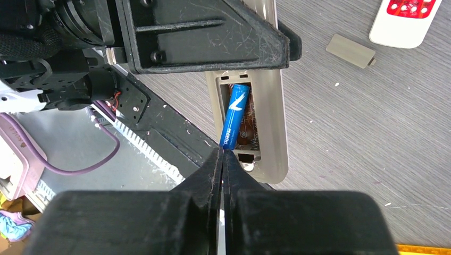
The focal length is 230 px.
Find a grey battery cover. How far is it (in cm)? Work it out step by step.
Position in the image: (351, 50)
Edges: (330, 41), (375, 63)
Apparent size = √((375 − 330)² + (63 − 41)²) = 50 px
Actual size ≈ 6.1 cm
Depth = focal length × actual size ÷ apparent size = 230 × 6.1 ÷ 50 = 28.1 cm
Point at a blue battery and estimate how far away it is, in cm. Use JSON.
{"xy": [235, 113], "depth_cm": 14.2}
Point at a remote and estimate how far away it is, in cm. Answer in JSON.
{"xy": [272, 127], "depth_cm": 13.9}
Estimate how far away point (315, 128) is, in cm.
34.0
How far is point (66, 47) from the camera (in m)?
0.197
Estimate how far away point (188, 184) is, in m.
0.087
